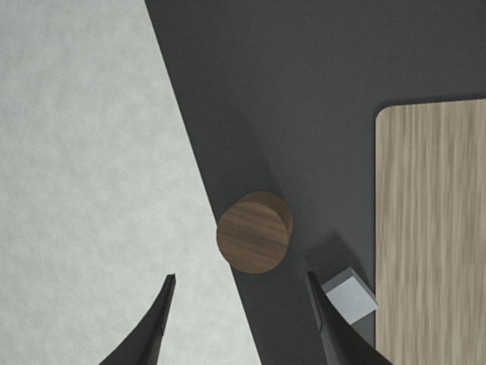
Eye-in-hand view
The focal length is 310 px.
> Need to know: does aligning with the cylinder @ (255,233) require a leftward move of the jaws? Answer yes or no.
No.
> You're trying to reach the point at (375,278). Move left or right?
right
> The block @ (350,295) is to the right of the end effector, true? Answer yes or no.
Yes.
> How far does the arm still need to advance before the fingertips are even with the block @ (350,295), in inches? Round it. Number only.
2
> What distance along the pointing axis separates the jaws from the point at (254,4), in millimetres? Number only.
149
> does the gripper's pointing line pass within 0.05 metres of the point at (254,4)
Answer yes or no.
No.
